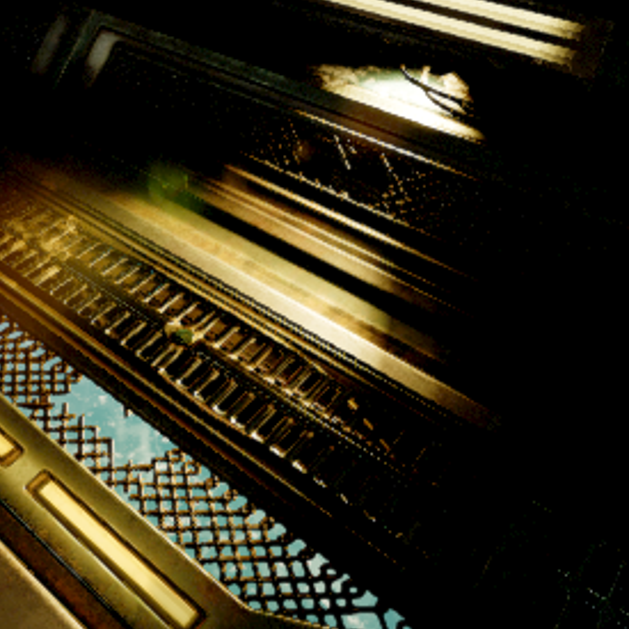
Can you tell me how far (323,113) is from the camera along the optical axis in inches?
123

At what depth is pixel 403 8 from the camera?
3357mm

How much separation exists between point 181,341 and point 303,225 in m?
0.79

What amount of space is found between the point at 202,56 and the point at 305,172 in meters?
2.83

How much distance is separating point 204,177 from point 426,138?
3.48ft

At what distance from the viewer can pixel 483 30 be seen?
3190 millimetres

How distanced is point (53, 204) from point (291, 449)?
1.60 m

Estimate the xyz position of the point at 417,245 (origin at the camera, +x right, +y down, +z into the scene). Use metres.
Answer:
(0.40, -0.29, 2.91)

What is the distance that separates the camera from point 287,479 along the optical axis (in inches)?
90.0

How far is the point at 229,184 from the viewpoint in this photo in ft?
10.8

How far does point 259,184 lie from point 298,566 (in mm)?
2523

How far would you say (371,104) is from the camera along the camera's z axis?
9.95 ft

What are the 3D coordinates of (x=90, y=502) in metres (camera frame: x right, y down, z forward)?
(-0.64, 0.51, 2.20)

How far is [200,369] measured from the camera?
2.61 meters

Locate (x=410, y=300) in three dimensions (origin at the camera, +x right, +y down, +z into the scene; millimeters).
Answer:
(361, -78, 2854)

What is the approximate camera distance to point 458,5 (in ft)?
10.5

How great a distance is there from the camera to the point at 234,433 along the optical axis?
239cm
